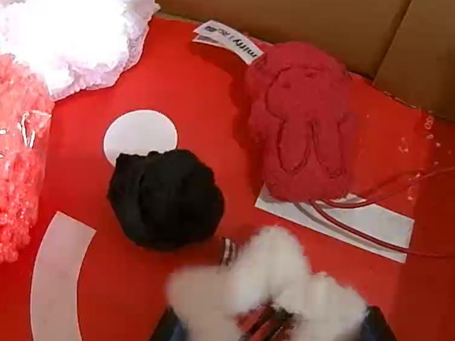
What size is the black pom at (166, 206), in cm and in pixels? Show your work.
Physical span ~ 3.4 cm
Edge pixels: (161, 150), (170, 252)
Span in the image = sqrt((170 - 161)**2 + (252 - 150)**2) = 102 px
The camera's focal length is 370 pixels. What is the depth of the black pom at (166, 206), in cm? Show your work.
Depth = focal length * physical span / span in the image = 370 * 3.4 / 102 = 12.3 cm
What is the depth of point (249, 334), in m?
0.11
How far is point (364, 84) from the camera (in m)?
0.17
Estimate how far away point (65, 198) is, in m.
0.13
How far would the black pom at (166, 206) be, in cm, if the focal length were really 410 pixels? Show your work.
Depth = focal length * physical span / span in the image = 410 * 3.4 / 102 = 13.7 cm
